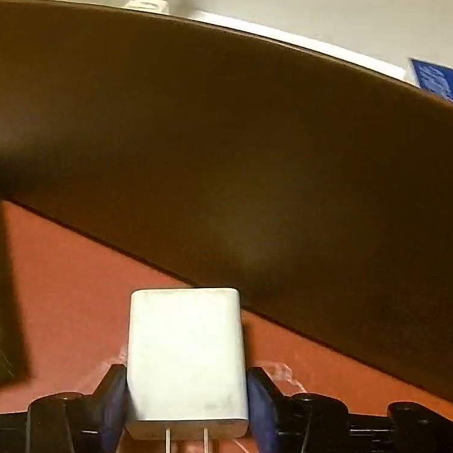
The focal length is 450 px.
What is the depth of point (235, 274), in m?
0.171
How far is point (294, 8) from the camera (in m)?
0.298
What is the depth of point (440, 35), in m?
0.251
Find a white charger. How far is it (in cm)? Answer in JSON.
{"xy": [186, 348], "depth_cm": 13.6}
